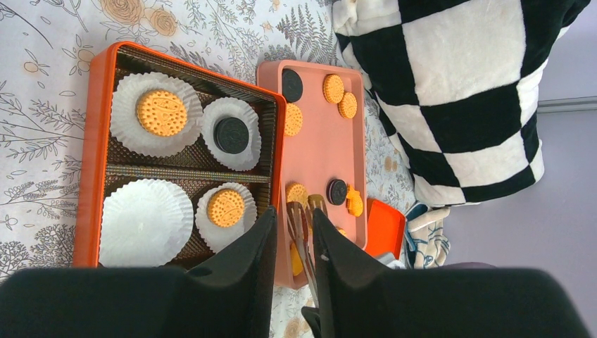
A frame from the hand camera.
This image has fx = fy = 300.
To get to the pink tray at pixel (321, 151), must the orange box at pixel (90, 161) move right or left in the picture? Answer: right
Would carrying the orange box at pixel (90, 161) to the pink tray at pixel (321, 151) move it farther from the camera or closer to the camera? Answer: farther
